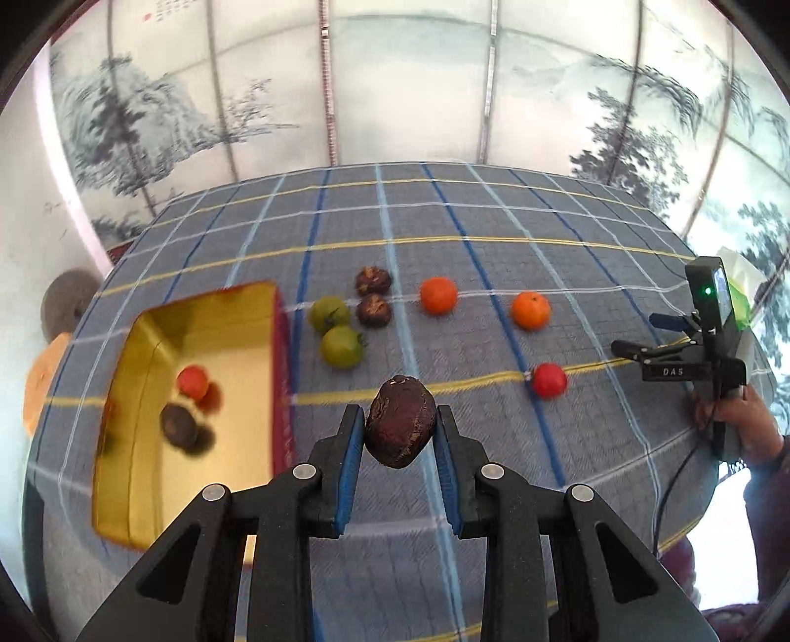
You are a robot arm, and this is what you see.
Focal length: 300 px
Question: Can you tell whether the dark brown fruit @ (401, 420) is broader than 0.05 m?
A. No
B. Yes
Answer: A

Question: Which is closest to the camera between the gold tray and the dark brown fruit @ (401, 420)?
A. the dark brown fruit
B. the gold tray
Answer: A

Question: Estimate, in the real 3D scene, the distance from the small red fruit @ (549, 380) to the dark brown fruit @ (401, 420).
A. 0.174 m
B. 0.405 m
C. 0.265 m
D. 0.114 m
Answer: A

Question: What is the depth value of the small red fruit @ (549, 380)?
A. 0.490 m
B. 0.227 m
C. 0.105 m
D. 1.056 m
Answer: B

